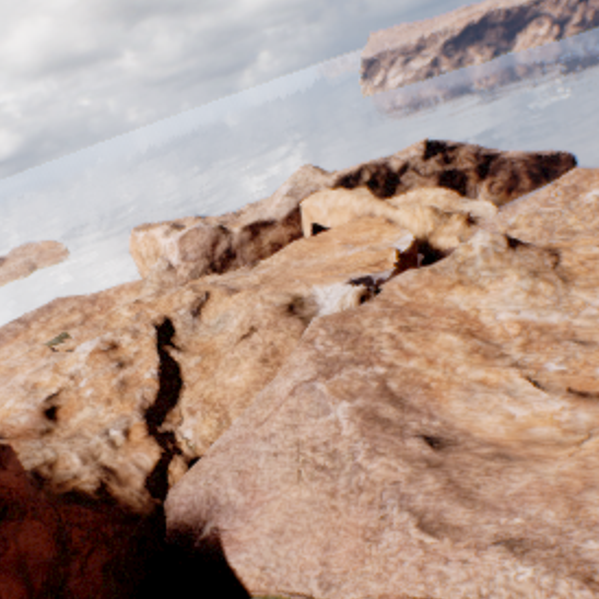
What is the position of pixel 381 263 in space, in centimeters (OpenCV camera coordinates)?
(558, -233, 5346)

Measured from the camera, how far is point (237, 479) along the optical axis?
100 feet

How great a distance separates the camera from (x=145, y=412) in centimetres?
3866

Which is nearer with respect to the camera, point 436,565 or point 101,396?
point 436,565

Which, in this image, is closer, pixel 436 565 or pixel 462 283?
pixel 436 565

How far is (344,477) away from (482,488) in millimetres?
5420

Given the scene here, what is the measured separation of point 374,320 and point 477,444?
12.7m

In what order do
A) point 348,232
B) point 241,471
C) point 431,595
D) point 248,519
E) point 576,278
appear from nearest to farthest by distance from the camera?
point 431,595 → point 248,519 → point 241,471 → point 576,278 → point 348,232

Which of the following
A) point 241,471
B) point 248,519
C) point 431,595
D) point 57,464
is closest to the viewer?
point 431,595

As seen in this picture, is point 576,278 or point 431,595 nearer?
point 431,595

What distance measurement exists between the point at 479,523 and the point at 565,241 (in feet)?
92.8

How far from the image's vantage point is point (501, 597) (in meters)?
19.0

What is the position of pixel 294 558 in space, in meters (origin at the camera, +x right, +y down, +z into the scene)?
(-0.27, 9.58, 25.16)

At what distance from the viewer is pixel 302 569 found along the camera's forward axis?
24.3 m

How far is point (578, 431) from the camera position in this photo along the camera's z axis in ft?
87.9

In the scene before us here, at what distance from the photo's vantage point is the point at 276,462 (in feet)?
99.8

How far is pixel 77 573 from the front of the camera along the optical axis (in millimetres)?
23921

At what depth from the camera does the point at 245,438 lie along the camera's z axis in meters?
33.4

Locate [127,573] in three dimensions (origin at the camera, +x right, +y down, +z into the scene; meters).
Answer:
(-6.82, 10.96, 26.15)

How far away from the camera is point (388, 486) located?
80.6ft

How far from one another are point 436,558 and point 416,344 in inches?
607

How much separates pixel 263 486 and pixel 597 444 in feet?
41.7

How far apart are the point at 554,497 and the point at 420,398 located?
342 inches
